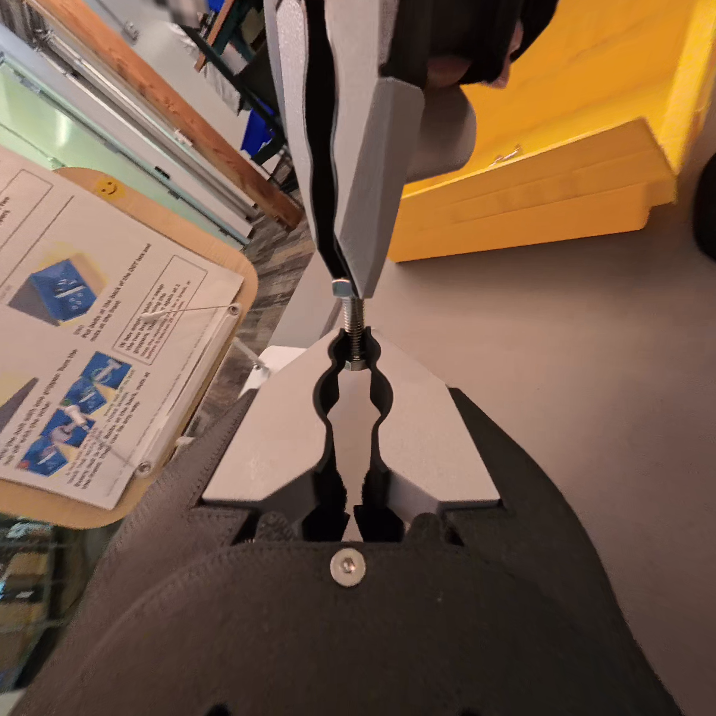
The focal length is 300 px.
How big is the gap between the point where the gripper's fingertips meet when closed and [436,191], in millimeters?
195

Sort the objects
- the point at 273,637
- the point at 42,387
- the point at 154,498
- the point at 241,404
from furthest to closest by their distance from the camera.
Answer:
the point at 42,387 > the point at 241,404 > the point at 154,498 > the point at 273,637

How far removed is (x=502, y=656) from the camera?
0.041 m

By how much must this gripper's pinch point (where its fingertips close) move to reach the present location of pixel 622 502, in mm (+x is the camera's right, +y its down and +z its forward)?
(156, 99, 23)

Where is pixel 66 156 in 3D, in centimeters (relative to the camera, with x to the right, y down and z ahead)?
(-347.7, -240.3, 358.8)

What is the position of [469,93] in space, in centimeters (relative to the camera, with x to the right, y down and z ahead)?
(13.7, -32.4, 36.9)

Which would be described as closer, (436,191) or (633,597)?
(633,597)

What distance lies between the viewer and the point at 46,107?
9.528 ft

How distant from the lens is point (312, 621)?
4.4cm

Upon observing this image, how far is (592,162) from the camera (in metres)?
0.199

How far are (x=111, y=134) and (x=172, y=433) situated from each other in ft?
13.831

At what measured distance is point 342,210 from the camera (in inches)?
3.93

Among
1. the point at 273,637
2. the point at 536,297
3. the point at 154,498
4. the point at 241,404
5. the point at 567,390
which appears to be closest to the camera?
the point at 273,637

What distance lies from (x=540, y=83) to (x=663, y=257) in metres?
0.256

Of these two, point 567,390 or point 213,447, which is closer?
point 213,447

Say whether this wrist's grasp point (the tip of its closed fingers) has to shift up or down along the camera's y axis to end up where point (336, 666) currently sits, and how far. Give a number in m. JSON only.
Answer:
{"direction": "down", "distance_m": 0.056}

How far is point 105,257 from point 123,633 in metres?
0.393

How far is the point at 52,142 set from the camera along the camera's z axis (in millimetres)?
3433

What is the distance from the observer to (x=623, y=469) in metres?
0.183

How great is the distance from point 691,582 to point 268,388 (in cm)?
22.4

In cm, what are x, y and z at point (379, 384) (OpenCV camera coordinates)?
(0.7, 0.9, 10.2)

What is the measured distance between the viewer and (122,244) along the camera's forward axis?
329 millimetres

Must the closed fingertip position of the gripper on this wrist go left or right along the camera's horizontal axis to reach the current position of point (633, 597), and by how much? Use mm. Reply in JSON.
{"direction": "right", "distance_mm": 145}

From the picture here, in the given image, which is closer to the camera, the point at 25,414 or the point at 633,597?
the point at 633,597

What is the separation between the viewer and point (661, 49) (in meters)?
0.272

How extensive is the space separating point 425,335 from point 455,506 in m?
0.282

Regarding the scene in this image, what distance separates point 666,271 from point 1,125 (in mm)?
6215
